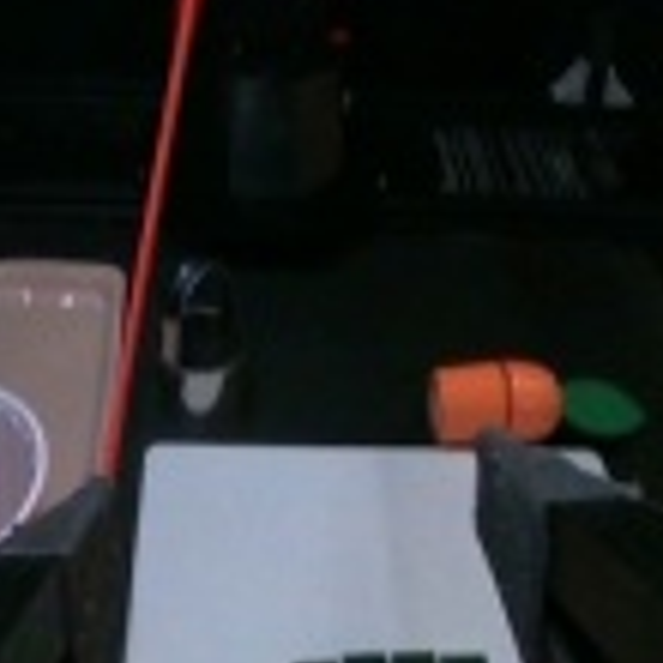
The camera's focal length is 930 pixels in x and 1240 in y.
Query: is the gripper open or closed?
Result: it's open
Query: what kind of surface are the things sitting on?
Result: they're on a dark, nearly black surface.
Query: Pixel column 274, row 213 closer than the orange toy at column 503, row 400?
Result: no
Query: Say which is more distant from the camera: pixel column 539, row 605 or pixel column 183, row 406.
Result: pixel column 183, row 406
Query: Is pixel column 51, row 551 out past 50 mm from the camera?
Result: yes
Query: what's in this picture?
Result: a dim, blurry view past two gripper fingers, showing a white flat panel, an orange toy piece with a green leaf, a thin red stick and a pinkish-tan object on the left.
